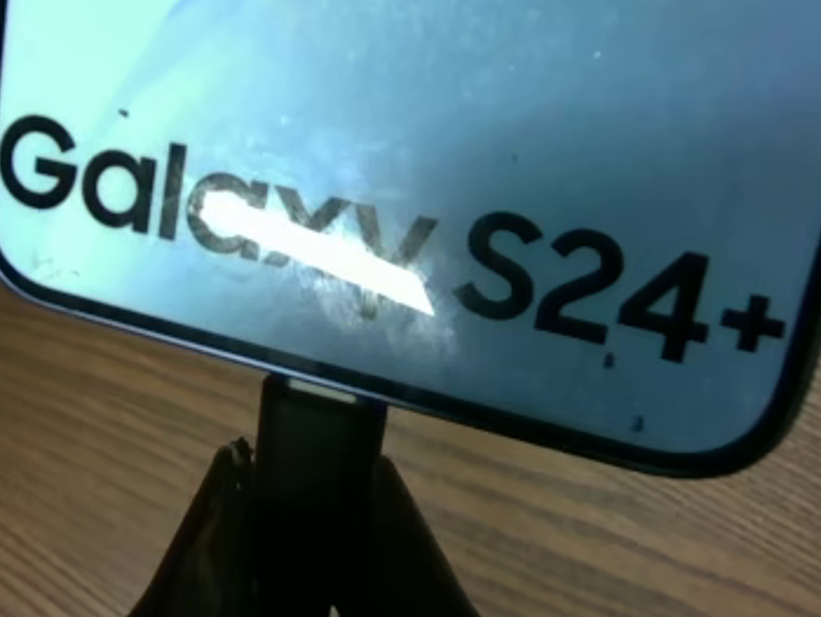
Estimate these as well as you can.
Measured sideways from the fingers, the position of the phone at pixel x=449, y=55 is 1.0 cm right.
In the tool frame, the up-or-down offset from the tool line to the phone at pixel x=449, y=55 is 5.7 cm up.
